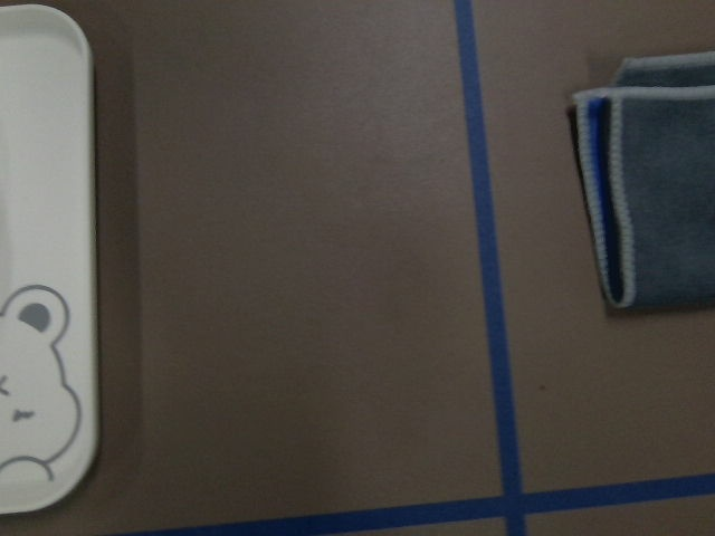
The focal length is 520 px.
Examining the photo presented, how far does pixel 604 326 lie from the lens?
0.898 feet

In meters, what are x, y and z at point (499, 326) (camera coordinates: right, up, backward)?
(0.075, -0.032, -0.274)

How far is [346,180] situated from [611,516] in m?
0.222

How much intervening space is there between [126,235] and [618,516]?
0.296 metres

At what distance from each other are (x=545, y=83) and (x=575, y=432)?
0.191m

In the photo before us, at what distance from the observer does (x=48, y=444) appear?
10.39 inches

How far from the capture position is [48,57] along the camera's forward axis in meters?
0.292

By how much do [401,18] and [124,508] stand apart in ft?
0.995

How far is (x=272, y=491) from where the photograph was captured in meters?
0.264

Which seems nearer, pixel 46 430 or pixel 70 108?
pixel 46 430

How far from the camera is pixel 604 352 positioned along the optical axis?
10.71 inches

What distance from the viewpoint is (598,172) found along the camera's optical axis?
0.910 ft

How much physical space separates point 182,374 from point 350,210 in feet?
0.407

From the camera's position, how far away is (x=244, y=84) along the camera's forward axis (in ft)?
0.952

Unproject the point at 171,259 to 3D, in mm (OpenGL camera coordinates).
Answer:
(-101, 4, -278)

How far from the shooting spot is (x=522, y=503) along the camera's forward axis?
26.3 centimetres

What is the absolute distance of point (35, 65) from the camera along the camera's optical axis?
292 mm

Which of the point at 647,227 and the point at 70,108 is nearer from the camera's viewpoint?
the point at 647,227

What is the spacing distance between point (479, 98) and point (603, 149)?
72mm

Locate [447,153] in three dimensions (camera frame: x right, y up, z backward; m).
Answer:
(0.049, 0.062, -0.285)
